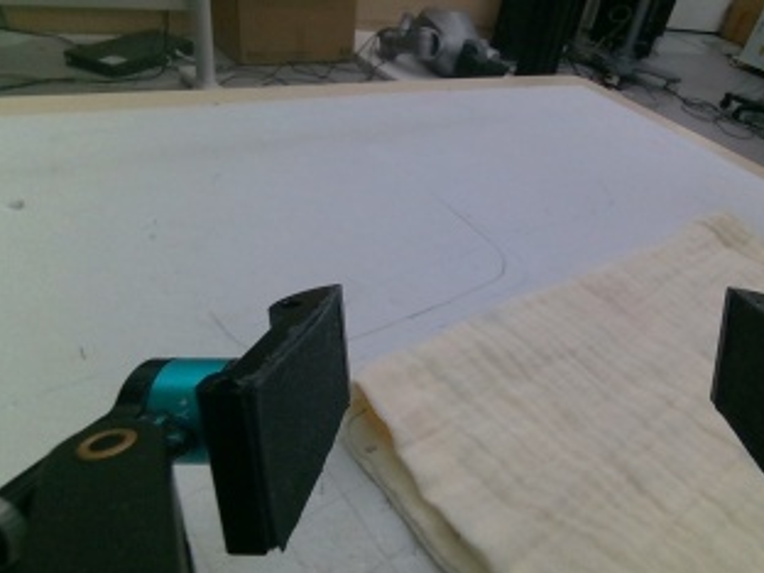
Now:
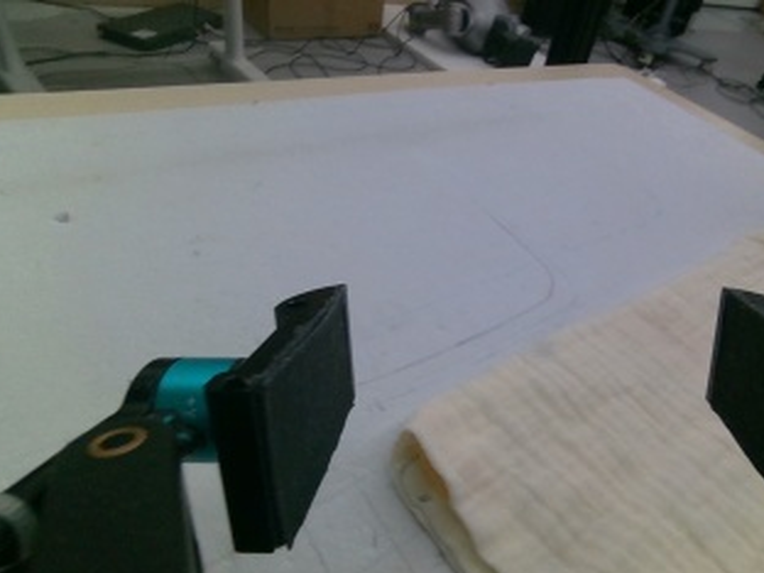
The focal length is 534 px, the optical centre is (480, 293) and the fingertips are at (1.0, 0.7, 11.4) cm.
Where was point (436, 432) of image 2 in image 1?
[382, 386]
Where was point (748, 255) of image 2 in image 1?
[693, 237]
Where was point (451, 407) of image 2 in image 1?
[398, 365]
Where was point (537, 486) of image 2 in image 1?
[481, 435]
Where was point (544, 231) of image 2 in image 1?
[498, 217]
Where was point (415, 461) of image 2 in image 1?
[361, 414]
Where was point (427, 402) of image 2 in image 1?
[374, 360]
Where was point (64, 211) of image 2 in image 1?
[19, 199]
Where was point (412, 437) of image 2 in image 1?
[359, 389]
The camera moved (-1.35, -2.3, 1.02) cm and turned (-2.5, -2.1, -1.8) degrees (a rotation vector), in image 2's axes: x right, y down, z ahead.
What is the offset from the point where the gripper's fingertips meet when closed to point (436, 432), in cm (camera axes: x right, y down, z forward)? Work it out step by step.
Same point in image 1: (382, 386)
Lens distortion: small
Without the rotation = (382, 386) rotated by (2.5, 2.1, 1.8) degrees = (400, 359)
Shift in y = 359 - 432 = -73 px
Pixels from centre = 359 - 293 = 66 px
Depth = (focal length · move down - pixels from centre · move ahead) / shift = (534 · (-2.3) - 66 · 1.02) / (-73) = (-1228.2 - 67.32) / (-73) = -1295.52 / (-73) = 17.7 cm
Right of the camera = (x - centre x) · depth / focal length = (436 - 480) · 17.7 / 534 = -1.5 cm
Down from the camera = (y - centre y) · depth / focal length = (432 - 293) · 17.7 / 534 = 4.6 cm
From the fingertips = (right, down, depth) - fingertips = (-1.5, 4.6, 17.7) - (1.0, 0.7, 11.4) = (-2.5, 3.9, 6.3) cm
If I closed now, would that point be between the fingertips? no
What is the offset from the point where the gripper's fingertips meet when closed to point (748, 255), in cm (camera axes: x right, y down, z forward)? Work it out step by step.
Same point in image 1: (693, 237)
Lens distortion: small
Without the rotation = (693, 237) rotated by (2.5, 2.1, 1.8) degrees = (719, 219)
Shift in y = 219 - 255 = -36 px
Pixels from centre = 219 - 293 = -74 px
Depth = (focal length · move down - pixels from centre · move ahead) / shift = (534 · (-2.3) - (-74) · 1.02) / (-36) = (-1228.2 - (-75.48)) / (-36) = -1152.72 / (-36) = 32.0 cm
Right of the camera = (x - centre x) · depth / focal length = (748 - 480) · 32.0 / 534 = 16.1 cm
Down from the camera = (y - centre y) · depth / focal length = (255 - 293) · 32.0 / 534 = -2.3 cm
From the fingertips = (right, down, depth) - fingertips = (16.1, -2.3, 32.0) - (1.0, 0.7, 11.4) = (15.1, -3.0, 20.6) cm
If I closed now, would that point be between the fingertips? no
